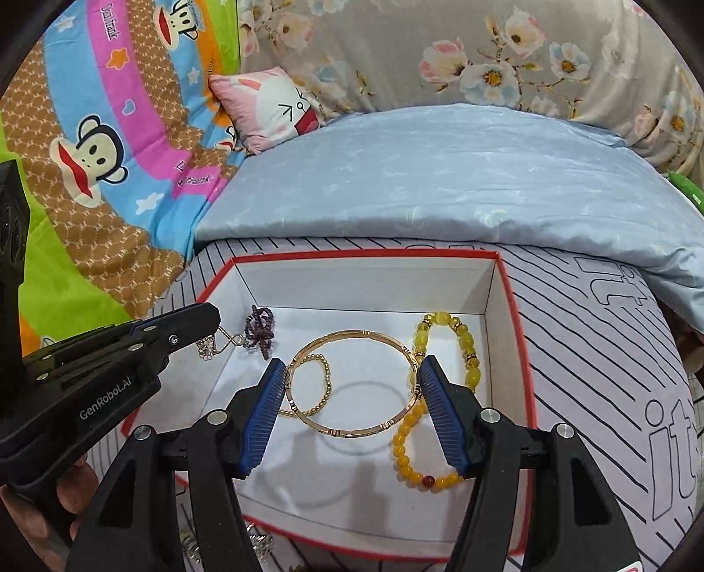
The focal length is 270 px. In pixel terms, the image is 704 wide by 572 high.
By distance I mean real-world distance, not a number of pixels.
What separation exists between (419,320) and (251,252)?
257 mm

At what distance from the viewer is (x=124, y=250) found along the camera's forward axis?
33.7 cm

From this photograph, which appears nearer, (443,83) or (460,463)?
(460,463)

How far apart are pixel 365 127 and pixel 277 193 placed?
508 millimetres

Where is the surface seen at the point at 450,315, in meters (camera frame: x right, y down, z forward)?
(0.081, 0.016, 0.218)

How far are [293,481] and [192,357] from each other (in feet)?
0.403

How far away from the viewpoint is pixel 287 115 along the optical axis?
0.757 metres

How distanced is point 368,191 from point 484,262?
0.226m

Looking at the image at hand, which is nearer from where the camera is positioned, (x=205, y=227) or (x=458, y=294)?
(x=458, y=294)

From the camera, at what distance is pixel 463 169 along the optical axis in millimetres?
373

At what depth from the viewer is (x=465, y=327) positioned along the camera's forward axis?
201mm

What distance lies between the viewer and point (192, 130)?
1.799ft

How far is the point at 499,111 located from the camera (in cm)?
67.6

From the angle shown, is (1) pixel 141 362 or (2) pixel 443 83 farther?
(2) pixel 443 83

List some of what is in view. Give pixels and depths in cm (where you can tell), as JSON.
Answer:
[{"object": "gold bangle", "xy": [352, 383]}, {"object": "orange bead bracelet", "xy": [409, 453]}, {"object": "yellow bead bracelet", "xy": [467, 352]}, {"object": "pendant", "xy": [206, 348]}, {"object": "red-rimmed white box", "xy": [493, 281], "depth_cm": 18.3}, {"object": "small gold bead bracelet", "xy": [324, 386]}]

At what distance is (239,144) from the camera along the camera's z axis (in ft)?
2.350

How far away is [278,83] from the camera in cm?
72.3

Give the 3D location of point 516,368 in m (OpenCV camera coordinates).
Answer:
(0.085, 0.038, 0.121)
